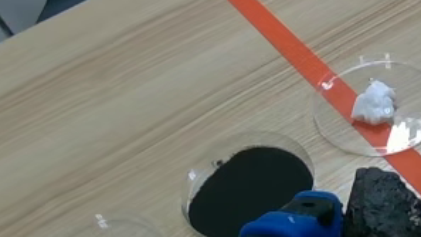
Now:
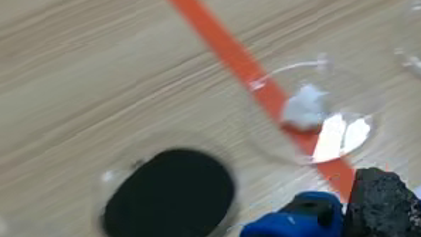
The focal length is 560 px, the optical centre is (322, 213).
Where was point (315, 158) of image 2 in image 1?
[387, 149]
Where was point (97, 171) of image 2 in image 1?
[183, 170]
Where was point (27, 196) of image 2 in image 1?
[122, 195]
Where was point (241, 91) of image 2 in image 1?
[313, 92]
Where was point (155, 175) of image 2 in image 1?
[234, 172]
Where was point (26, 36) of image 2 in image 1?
[115, 54]
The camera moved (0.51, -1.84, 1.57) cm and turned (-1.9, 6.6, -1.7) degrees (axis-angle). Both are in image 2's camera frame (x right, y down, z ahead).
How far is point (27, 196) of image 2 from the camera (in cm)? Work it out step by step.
Same point in image 1: (122, 195)
Lens distortion: small
With the camera's turn undone = (122, 195) rotated by (1.9, -6.6, 1.7) degrees = (46, 168)
Shift in y = 168 − 196 = -28 px
Pixels from centre = 168 − 213 = -45 px
Depth = (focal length × move down − pixels from centre × move ahead) / shift = (560 × (-1.84) − (-45) × 1.57) / (-28) = (-1030.4 − (-70.65)) / (-28) = -959.75 / (-28) = 34.3 cm
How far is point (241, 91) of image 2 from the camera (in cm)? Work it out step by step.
Same point in image 1: (313, 92)
Lens distortion: small
With the camera's turn undone = (313, 92) rotated by (1.9, -6.6, 1.7) degrees = (252, 70)
Shift in y = 70 − 91 = -21 px
Pixels from centre = 70 − 213 = -143 px
Depth = (focal length × move down − pixels from centre × move ahead) / shift = (560 × (-1.84) − (-143) × 1.57) / (-21) = (-1030.4 − (-224.51)) / (-21) = -805.89 / (-21) = 38.4 cm
